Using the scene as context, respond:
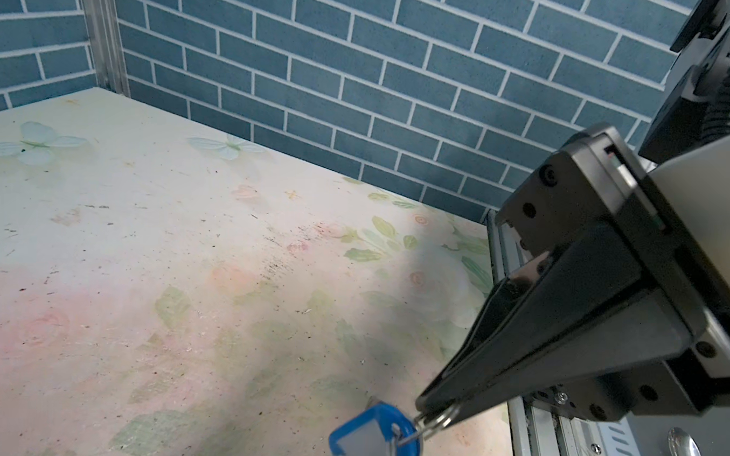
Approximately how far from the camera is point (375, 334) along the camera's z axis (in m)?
0.371

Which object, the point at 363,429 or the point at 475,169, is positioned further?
the point at 475,169

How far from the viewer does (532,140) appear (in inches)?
24.50

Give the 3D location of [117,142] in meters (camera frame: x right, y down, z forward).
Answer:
(-0.346, -0.107, 0.556)

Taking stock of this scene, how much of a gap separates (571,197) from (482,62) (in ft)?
1.730

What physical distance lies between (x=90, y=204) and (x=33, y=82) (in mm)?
319

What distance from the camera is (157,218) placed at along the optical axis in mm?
442

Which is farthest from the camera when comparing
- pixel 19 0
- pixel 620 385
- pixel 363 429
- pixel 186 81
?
pixel 186 81

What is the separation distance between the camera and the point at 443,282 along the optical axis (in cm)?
47.2

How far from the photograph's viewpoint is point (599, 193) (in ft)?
0.389

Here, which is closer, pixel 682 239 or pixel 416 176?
pixel 682 239

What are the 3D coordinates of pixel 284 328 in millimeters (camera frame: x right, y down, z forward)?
(-78, 94, 351)

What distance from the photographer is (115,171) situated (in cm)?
49.9

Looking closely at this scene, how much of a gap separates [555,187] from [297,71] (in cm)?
60.6

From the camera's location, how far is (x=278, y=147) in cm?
73.4

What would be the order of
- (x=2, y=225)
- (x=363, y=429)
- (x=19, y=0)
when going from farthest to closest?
(x=19, y=0) → (x=2, y=225) → (x=363, y=429)

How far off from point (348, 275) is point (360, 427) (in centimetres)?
32.8

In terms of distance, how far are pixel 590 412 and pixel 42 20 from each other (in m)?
0.822

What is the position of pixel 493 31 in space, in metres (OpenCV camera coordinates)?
(0.192, -0.265, 0.576)

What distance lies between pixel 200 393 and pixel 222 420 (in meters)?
0.029

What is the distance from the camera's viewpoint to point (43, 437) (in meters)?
0.233

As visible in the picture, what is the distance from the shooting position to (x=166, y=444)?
0.244 meters
